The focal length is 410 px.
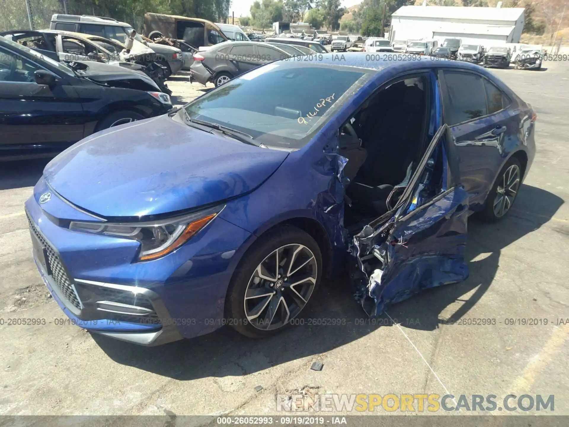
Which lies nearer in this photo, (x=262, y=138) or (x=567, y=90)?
(x=262, y=138)

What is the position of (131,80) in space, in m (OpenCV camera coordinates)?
(-2.34, -2.04, 6.30)

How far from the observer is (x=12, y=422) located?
2061 millimetres

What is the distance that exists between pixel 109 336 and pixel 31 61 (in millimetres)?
4371

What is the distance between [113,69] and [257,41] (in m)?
8.15

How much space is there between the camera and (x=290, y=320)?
278cm

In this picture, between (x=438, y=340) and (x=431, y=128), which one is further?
(x=431, y=128)

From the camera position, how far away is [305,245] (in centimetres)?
264

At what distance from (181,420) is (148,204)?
1.13 metres

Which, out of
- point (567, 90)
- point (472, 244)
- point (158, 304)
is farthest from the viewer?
point (567, 90)

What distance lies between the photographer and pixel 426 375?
253 cm

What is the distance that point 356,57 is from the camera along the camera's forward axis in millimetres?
3570

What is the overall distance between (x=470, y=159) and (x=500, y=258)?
3.42ft

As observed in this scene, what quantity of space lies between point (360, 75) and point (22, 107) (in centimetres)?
406

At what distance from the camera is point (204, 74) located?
1245 cm

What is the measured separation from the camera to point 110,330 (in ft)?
7.29

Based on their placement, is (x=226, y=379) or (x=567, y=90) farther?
(x=567, y=90)

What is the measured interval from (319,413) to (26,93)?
193 inches

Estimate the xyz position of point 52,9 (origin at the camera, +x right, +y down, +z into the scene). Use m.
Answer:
(-9.79, -8.60, 17.33)

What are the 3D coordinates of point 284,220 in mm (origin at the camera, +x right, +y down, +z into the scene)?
(-3, 42, 2459)

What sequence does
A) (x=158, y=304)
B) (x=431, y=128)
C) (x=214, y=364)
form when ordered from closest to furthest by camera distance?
(x=158, y=304)
(x=214, y=364)
(x=431, y=128)

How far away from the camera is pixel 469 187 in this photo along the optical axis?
3760 mm

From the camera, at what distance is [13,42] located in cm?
516
